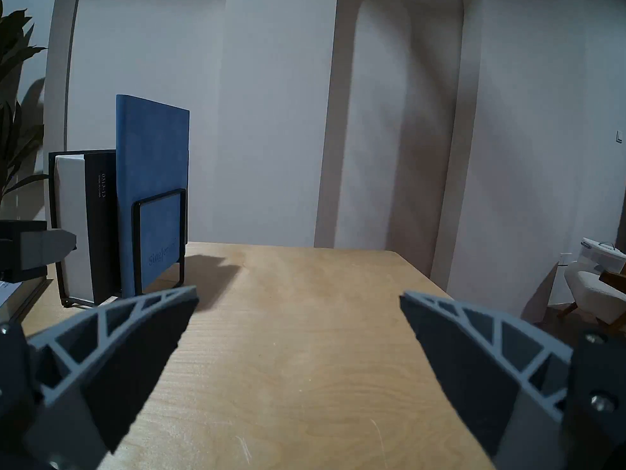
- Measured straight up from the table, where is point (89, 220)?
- approx. 13.1 centimeters
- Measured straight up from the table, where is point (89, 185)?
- approx. 16.3 centimeters
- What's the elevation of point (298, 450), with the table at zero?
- approx. 0.0 centimeters
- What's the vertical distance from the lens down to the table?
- approx. 21.0 centimeters
